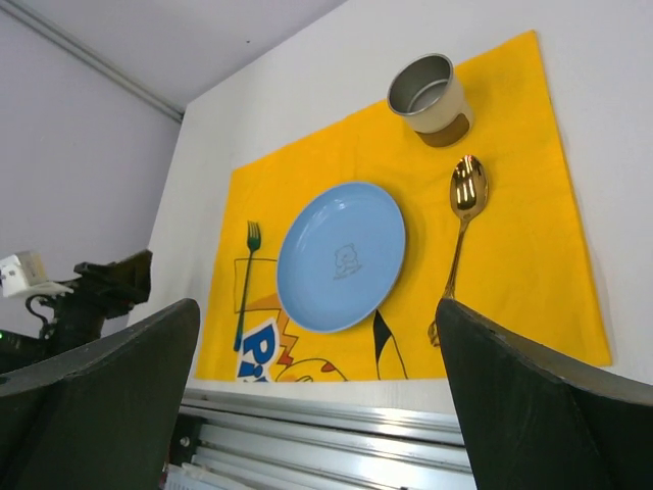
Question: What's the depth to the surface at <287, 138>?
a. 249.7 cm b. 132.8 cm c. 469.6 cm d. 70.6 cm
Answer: d. 70.6 cm

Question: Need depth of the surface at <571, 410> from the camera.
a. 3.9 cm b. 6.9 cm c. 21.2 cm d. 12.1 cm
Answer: b. 6.9 cm

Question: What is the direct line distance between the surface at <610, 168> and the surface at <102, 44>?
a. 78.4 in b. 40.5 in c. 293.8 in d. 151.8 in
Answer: b. 40.5 in

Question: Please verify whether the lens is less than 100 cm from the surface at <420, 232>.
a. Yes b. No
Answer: a. Yes

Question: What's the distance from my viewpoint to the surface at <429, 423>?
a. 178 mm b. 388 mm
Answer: b. 388 mm

